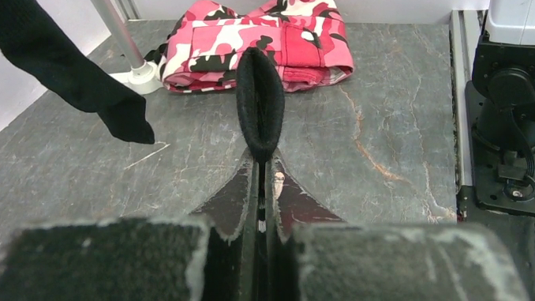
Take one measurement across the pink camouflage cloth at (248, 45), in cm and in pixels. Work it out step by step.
Real span ≈ 31.8 cm
Endpoints: (159, 61), (344, 28)
Span in pixels = √((344 - 159)² + (61 - 28)²) = 188 px
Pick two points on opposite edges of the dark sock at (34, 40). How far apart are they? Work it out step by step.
Real span ≈ 4.0 cm
Endpoints: (11, 62), (54, 22)
Span in pixels = √((54 - 11)² + (62 - 22)²) = 59 px
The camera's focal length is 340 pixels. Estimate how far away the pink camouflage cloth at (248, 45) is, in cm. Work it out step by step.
Depth = focal length × real span / span in pixels = 340 × 31.8 / 188 = 57.5 cm
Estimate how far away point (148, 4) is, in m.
0.826
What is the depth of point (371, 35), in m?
0.606
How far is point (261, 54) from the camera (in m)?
0.166
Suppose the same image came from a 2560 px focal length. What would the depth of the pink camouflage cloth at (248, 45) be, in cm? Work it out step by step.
Depth = focal length × real span / span in pixels = 2560 × 31.8 / 188 = 433.0 cm
